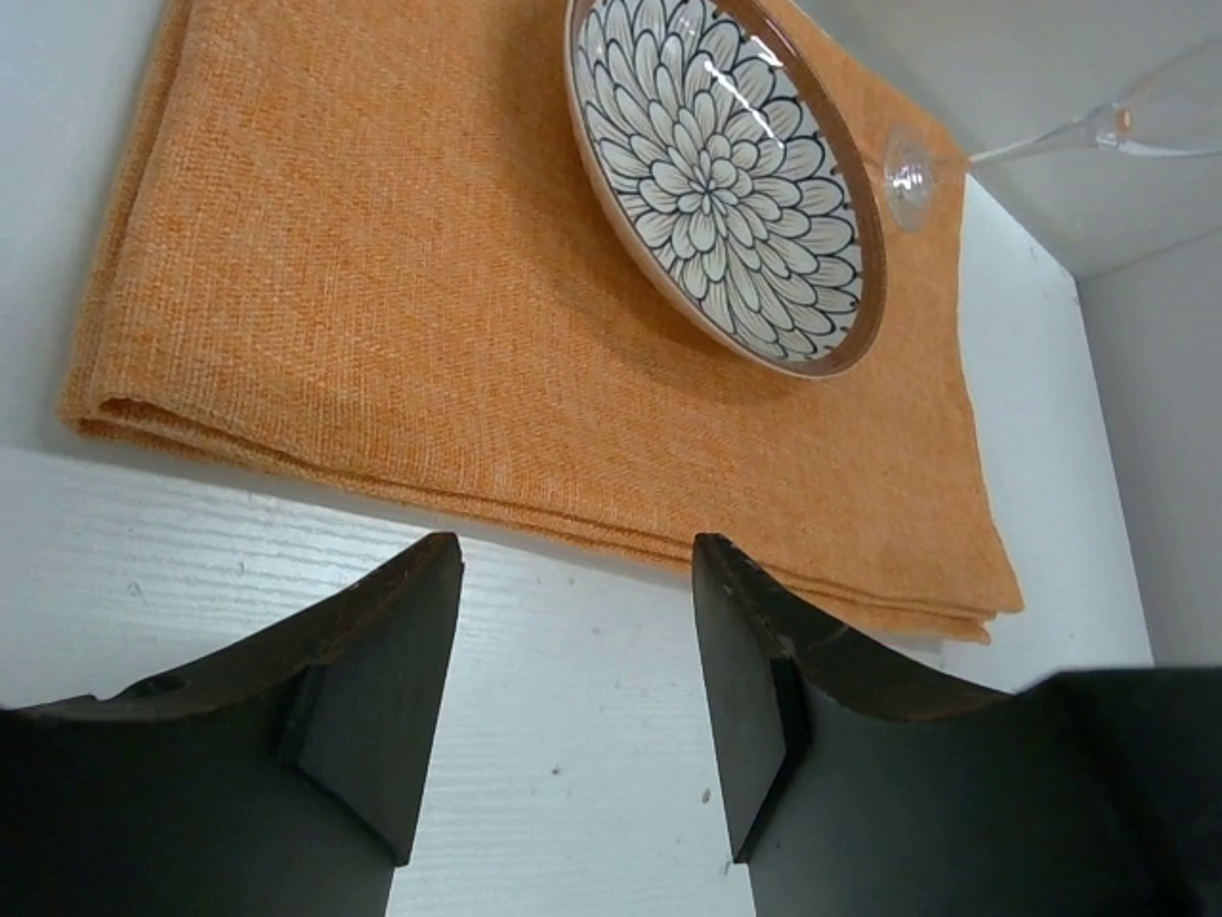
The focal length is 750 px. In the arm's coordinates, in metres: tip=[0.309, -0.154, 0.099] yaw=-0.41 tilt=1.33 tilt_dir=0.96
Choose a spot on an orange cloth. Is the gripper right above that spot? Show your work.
Orange cloth: at (363, 285)
Where the gripper would land: (395, 617)
Error right in the picture ≈ -0.027 m
Error up in the picture ≈ 0.094 m
Picture right, in the arm's axes = (cos(yaw), sin(yaw)) = (cos(-0.41), sin(-0.41)) = (0.917, -0.399)
Picture up, in the arm's axes = (-sin(yaw), cos(yaw)) = (0.399, 0.917)
Move = error right × picture right + error up × picture up = -0.027 × (0.917, -0.399) + 0.094 × (0.399, 0.917) = (0.013, 0.097) m
Goal = tip + move = (0.309, -0.154) + (0.013, 0.097) = (0.322, -0.057) m
Distance to move = √(0.013² + 0.097²) = 0.098 m
Lined up (within 0.02 m)? 0.098 ≥ 0.02, so no
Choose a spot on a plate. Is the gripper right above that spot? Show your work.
Plate: at (718, 153)
Where the gripper would land: (395, 617)
Error right in the picture ≈ 0.132 m
Error up in the picture ≈ 0.236 m
Picture right, in the arm's axes = (cos(yaw), sin(yaw)) = (cos(-0.41), sin(-0.41)) = (0.917, -0.399)
Picture up, in the arm's axes = (-sin(yaw), cos(yaw)) = (0.399, 0.917)
Move = error right × picture right + error up × picture up = 0.132 × (0.917, -0.399) + 0.236 × (0.399, 0.917) = (0.215, 0.164) m
Goal = tip + move = (0.309, -0.154) + (0.215, 0.164) = (0.524, 0.010) m
Distance to move = √(0.215² + 0.164²) = 0.270 m
Lined up (within 0.02 m)? 0.270 ≥ 0.02, so no
